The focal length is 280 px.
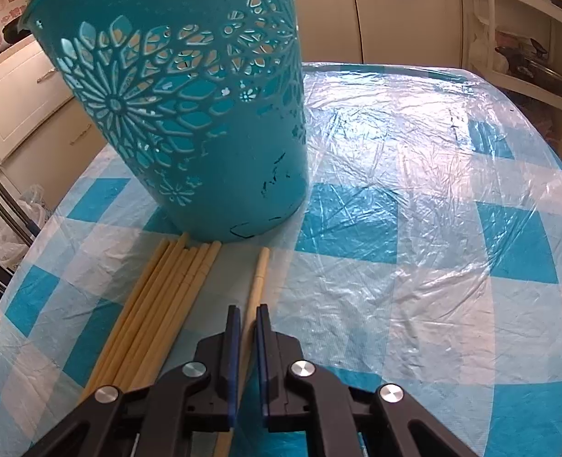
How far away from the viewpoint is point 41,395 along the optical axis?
0.102 meters

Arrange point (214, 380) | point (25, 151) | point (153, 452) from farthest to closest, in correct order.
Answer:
point (25, 151)
point (214, 380)
point (153, 452)

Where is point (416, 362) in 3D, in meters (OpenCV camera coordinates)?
(0.060, 0.055, 0.101)

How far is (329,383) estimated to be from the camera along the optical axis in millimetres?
71

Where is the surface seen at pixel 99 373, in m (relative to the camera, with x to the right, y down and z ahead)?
(-0.094, 0.076, 0.111)

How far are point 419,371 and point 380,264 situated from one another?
0.188 ft

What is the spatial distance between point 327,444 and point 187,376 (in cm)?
4.5

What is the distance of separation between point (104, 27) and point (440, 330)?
0.176 m

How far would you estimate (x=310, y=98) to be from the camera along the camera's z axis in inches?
10.47

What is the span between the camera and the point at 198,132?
0.340 ft

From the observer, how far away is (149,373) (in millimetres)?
110

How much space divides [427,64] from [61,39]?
3.465ft

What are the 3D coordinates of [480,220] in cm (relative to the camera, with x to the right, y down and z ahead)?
(12.3, -0.7, 14.1)

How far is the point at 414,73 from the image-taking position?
0.279m

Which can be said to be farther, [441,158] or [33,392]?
[441,158]

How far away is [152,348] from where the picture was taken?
11.8 centimetres

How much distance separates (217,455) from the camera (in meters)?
0.083

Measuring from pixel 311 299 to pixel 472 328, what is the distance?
0.082 metres

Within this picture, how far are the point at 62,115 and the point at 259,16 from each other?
4.026 feet

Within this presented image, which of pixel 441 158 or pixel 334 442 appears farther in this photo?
pixel 441 158

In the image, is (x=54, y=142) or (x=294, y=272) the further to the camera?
(x=54, y=142)

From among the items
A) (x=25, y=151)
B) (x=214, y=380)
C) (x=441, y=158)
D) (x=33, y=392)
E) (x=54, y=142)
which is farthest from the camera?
(x=54, y=142)

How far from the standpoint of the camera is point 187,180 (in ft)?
0.404
